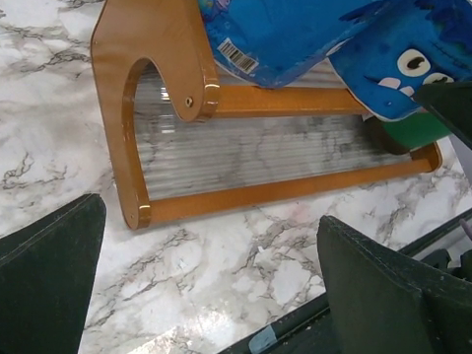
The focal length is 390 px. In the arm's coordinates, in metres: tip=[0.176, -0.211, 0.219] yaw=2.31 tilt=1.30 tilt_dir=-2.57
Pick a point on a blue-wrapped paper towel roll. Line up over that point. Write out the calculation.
Blue-wrapped paper towel roll: at (448, 32)
Spot straight below the gripper: (84, 282)
Offset right in the image ≈ 0.149 m
Offset up in the image ≈ 0.134 m
Image right, in the arm's axes = (cos(yaw), sin(yaw)) = (cos(2.31), sin(2.31)) = (-0.674, 0.739)
Image up, in the arm's axes = (-sin(yaw), cos(yaw)) = (-0.739, -0.674)
Move = offset right · image right + offset up · image up = 0.149 · (-0.674, 0.739) + 0.134 · (-0.739, -0.674) = (-0.199, 0.020) m
New position = tip + move = (0.176, -0.211) + (-0.199, 0.020) = (-0.023, -0.191) m
Distance to move = √((-0.199)² + 0.020²) = 0.200 m
Lined up before the move (within 0.02 m)? 0.200 ≥ 0.02, so no
